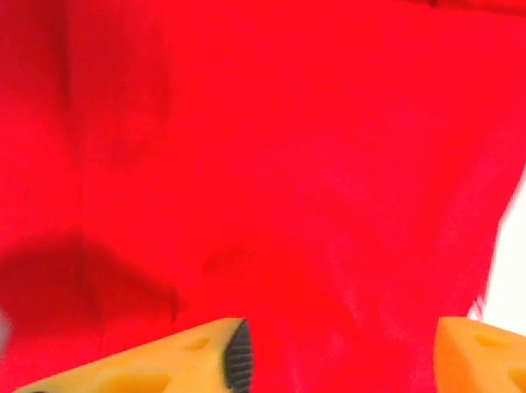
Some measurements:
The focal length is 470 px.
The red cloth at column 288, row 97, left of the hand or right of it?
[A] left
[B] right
A
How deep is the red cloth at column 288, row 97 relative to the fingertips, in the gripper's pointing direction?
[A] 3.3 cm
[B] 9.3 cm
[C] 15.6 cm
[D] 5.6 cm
B
